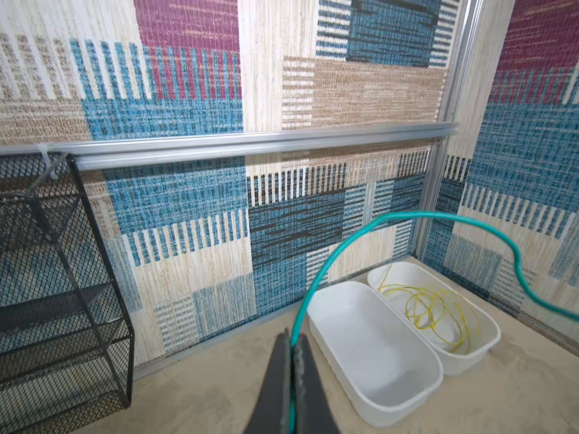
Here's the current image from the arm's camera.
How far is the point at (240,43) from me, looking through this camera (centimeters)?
Depth: 37.0 centimeters.
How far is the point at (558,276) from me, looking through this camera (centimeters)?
Depth: 52.6 centimeters.
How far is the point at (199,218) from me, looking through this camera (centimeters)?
Depth: 45.3 centimeters.
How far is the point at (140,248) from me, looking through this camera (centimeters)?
Depth: 42.4 centimeters.
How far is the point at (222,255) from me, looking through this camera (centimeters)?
Depth: 50.2 centimeters.
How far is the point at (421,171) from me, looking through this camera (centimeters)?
Depth: 71.1 centimeters.
